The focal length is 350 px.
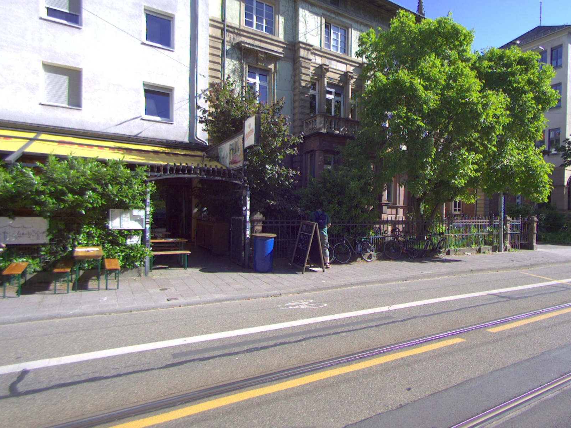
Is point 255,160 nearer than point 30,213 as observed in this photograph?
No

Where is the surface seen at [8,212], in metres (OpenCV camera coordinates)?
(-5.75, -0.03, 7.68)

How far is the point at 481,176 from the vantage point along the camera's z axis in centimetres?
1480

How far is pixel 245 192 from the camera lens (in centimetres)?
1013

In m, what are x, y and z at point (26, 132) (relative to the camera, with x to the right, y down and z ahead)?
(-7.31, -2.22, 10.46)

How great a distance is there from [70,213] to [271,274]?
4.80m

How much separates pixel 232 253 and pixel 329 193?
147 inches

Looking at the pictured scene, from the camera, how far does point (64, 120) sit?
42.9 ft

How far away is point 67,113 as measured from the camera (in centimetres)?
1314

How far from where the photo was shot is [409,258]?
12.3 meters

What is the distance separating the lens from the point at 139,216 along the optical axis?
8829 mm

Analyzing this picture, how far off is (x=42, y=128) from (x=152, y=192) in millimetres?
4861

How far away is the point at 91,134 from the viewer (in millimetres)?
12843

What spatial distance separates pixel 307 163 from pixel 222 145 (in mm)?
5814

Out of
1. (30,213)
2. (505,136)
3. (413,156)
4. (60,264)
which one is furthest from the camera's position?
(505,136)

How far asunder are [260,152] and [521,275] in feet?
26.5

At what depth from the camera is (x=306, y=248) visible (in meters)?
9.87

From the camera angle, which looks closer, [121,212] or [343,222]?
[121,212]

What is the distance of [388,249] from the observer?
12996 mm

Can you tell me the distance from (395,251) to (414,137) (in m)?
3.92

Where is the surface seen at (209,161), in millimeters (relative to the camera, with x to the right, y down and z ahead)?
(-2496, -1685, 11802)

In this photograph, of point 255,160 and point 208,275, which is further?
point 255,160

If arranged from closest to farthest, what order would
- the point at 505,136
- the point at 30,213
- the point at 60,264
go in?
the point at 60,264 < the point at 30,213 < the point at 505,136
